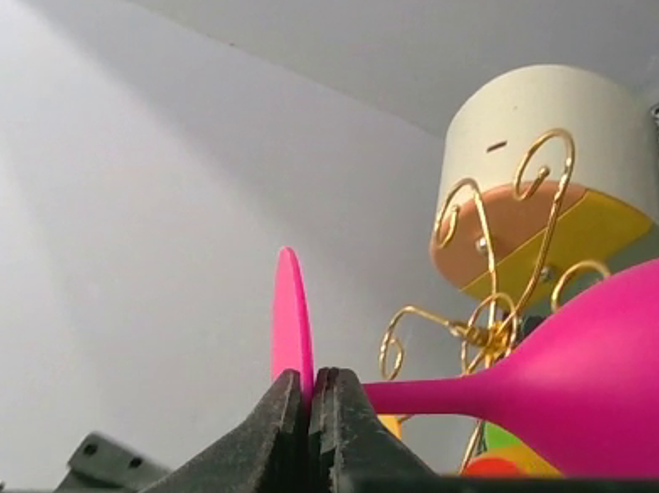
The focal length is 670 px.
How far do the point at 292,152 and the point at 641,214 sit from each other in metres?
0.520

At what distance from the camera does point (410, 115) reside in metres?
1.055

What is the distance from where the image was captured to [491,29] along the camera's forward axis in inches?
33.35

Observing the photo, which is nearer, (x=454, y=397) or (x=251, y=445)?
(x=251, y=445)

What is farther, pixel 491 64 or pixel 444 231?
pixel 491 64

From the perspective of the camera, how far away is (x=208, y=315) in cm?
89.4

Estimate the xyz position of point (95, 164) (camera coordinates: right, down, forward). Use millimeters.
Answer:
(-309, -107, 894)

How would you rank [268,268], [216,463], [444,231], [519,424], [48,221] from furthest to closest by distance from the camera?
[268,268] → [48,221] → [444,231] → [519,424] → [216,463]

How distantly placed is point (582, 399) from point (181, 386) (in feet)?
2.506

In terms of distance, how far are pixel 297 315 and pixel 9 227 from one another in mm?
795

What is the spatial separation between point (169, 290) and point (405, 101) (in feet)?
1.484

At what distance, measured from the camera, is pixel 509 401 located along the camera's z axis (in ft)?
0.549

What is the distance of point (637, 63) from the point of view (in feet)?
2.702

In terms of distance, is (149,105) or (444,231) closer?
(444,231)

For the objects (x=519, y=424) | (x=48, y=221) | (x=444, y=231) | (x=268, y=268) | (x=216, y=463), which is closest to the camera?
(x=216, y=463)

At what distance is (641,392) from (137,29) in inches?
36.97

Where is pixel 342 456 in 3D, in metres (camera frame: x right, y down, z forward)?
(0.002, 0.028, 0.087)

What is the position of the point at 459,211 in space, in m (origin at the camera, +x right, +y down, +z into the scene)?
(0.129, -0.034, 0.661)

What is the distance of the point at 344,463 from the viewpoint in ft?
0.279

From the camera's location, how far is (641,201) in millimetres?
624

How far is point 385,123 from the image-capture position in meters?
1.051

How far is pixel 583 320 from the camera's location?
168 millimetres

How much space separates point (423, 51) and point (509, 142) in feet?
1.013
